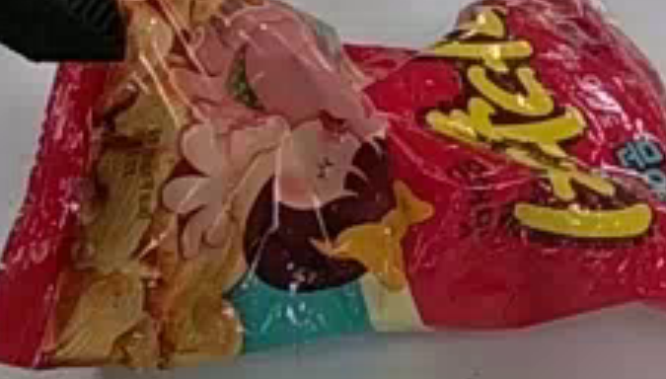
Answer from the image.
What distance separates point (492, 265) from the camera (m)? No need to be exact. 0.17
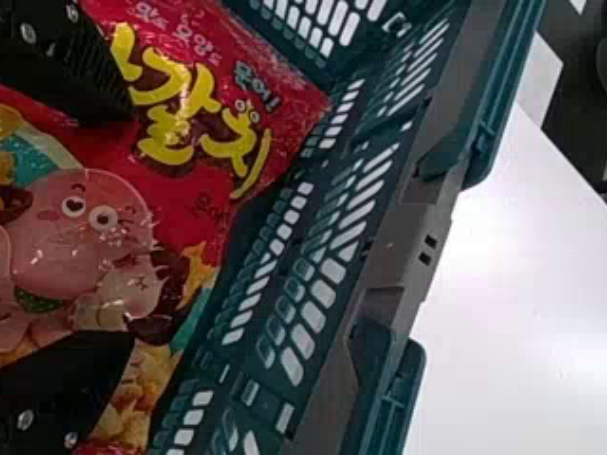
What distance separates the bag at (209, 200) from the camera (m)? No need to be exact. 0.18
